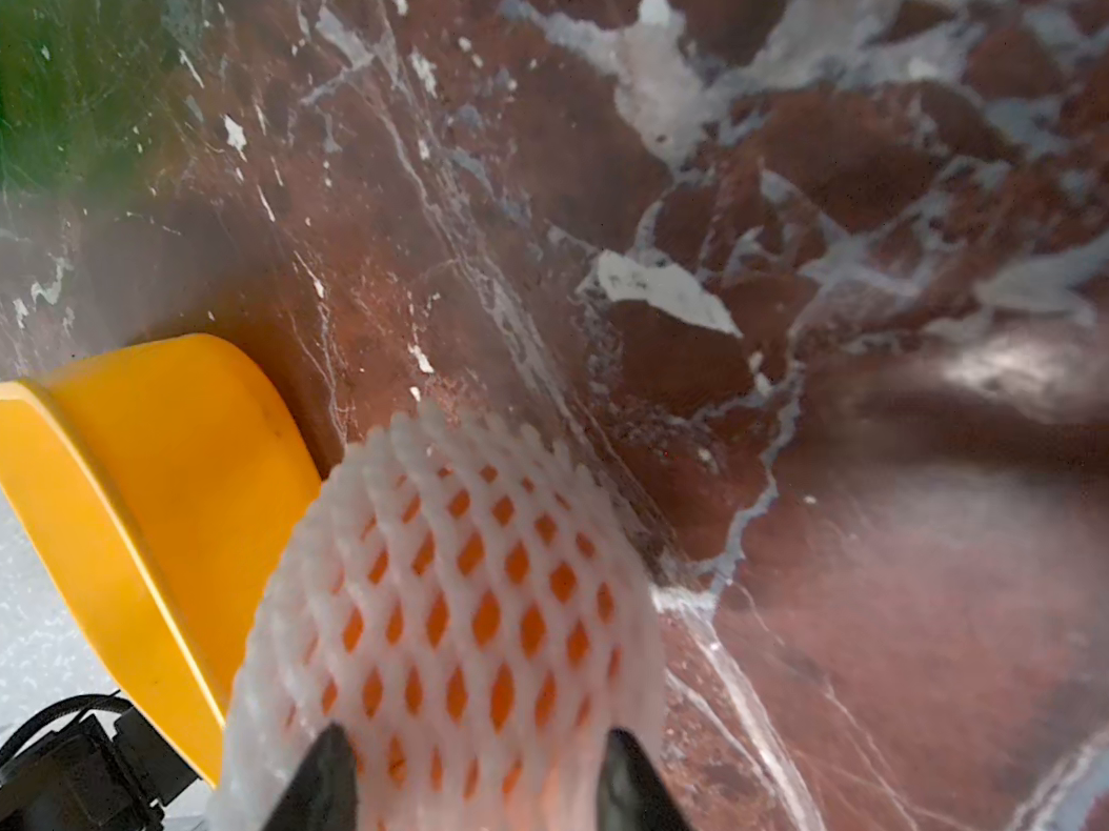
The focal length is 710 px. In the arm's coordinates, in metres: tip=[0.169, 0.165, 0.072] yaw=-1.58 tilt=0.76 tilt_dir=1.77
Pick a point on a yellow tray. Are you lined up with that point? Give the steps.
Yellow tray: pixel (150, 463)
Where the gripper would land if lowered straight down: (483, 743)
Offset right in the picture ≈ -0.136 m
Offset up in the picture ≈ -0.044 m, after correcting for the viewing angle (in raw pixels, the point is above the landing spot)
Picture right, in the arm's axes = (cos(yaw), sin(yaw)) = (cos(-1.58), sin(-1.58)) = (-0.009, -1.000)
Picture up, in the arm's axes = (-sin(yaw), cos(yaw)) = (1.000, -0.009)
Move = offset right × picture right + offset up × picture up = -0.136 × (-0.009, -1.000) + (-0.044) × (1.000, -0.009) = (-0.043, 0.136) m
New position = tip + move = (0.169, 0.165) + (-0.043, 0.136) = (0.126, 0.301) m
Distance to move = √((-0.043)² + 0.136²) = 0.143 m
Lined up (within 0.02 m)? 0.143 ≥ 0.02, so no
